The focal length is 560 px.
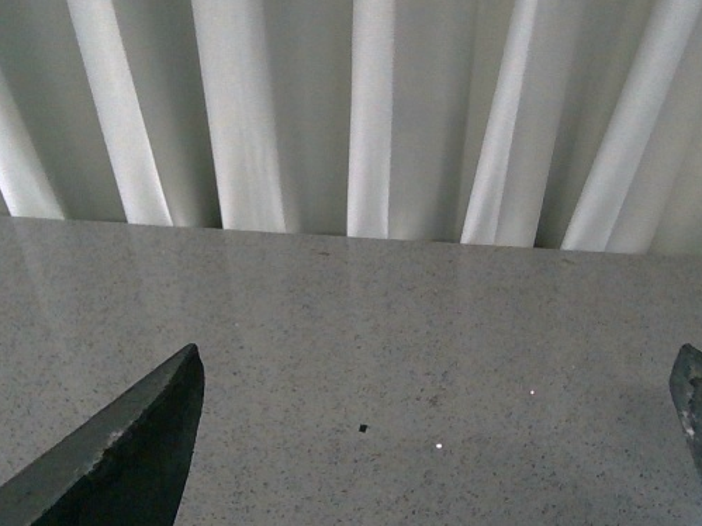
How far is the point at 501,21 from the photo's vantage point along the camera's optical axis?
1.713 ft

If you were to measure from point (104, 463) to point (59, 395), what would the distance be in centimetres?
45.6

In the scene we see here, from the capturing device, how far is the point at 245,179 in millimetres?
640

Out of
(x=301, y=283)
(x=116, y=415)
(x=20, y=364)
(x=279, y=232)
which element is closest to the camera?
(x=116, y=415)

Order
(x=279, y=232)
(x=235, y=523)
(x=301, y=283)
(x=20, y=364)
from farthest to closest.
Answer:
(x=279, y=232)
(x=301, y=283)
(x=20, y=364)
(x=235, y=523)

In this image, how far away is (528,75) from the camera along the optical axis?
0.51m

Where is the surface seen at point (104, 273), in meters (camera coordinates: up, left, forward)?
(-0.011, 0.264, 0.616)

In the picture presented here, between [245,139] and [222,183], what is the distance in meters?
0.07

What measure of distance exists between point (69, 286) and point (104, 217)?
169 millimetres

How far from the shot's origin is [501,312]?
55.1 centimetres

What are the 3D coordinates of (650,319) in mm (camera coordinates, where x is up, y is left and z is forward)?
(-56, -295, 538)

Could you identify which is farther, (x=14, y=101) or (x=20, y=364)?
(x=14, y=101)

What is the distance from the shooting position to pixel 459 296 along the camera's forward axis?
22.59 inches

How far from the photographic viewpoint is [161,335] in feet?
1.74

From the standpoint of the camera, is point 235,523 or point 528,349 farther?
point 528,349

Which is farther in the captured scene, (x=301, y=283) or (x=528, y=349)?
(x=301, y=283)

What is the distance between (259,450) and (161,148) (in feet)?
1.19

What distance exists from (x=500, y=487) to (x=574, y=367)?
0.15 m

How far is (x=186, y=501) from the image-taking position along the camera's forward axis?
0.39m

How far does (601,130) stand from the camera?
574mm

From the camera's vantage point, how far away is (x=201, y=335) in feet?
1.74

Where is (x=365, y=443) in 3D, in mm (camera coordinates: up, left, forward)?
(-135, -11, 423)

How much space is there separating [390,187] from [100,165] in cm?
35.6
